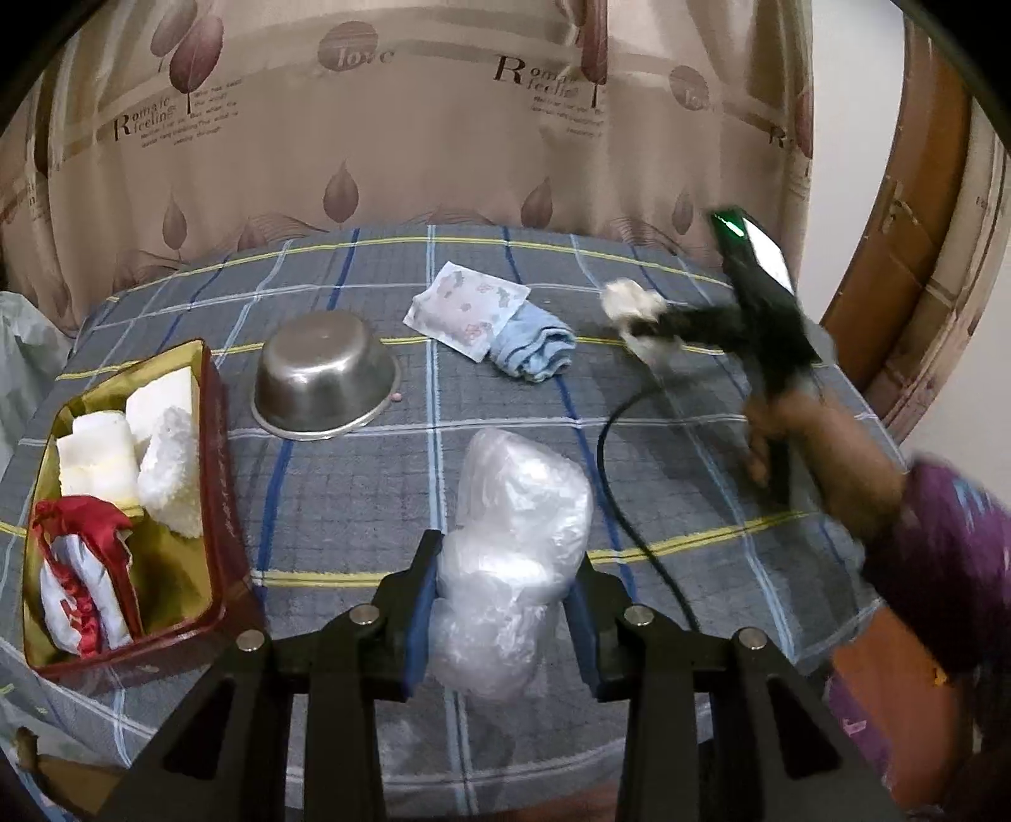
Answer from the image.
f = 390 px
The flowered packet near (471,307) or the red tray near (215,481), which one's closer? the red tray
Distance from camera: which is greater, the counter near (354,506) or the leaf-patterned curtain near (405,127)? the leaf-patterned curtain
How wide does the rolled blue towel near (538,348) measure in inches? 2.3 inches
